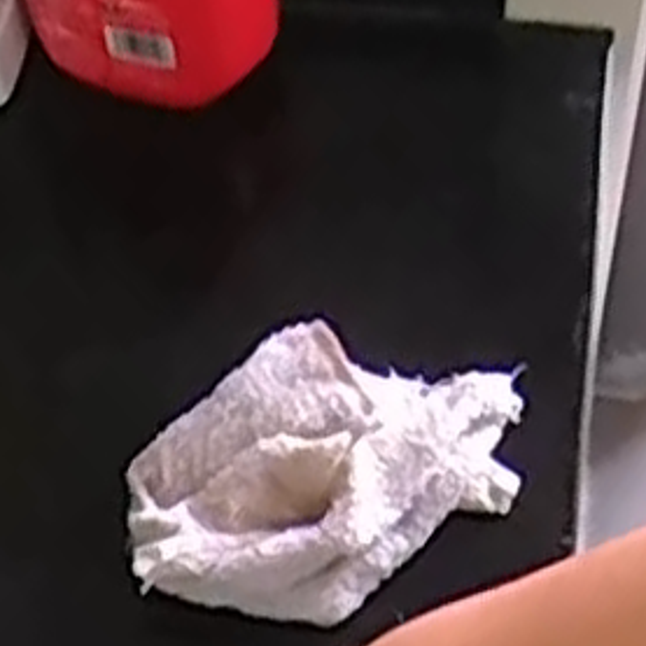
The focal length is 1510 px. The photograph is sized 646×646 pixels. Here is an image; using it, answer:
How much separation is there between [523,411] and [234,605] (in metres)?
0.142

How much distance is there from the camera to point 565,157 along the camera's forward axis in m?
0.706

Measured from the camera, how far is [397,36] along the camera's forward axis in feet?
2.380

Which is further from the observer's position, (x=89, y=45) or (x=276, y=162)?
(x=276, y=162)

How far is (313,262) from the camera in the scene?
78.7cm

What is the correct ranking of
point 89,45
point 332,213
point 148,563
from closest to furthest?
point 148,563 → point 89,45 → point 332,213

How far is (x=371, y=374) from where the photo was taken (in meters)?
0.626

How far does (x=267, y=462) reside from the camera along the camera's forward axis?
587 mm

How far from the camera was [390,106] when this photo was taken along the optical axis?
74.2 cm

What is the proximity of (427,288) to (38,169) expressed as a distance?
0.719 ft

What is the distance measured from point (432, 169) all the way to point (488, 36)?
0.070 m

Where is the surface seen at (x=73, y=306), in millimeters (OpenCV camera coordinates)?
(-137, -9, 823)

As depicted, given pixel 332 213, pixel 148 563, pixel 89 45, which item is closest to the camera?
pixel 148 563

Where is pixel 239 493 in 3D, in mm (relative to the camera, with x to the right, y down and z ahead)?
(-33, 65, 589)

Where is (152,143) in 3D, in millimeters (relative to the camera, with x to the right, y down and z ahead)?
(-90, -94, 790)

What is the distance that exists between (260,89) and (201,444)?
23.8 centimetres

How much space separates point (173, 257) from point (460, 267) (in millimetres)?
159

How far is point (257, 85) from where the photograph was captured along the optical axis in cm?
76.3

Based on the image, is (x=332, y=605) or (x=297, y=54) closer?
(x=332, y=605)

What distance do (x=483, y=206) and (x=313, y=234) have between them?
0.095 metres

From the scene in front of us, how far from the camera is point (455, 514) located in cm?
60.9

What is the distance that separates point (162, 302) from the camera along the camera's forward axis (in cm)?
81.6
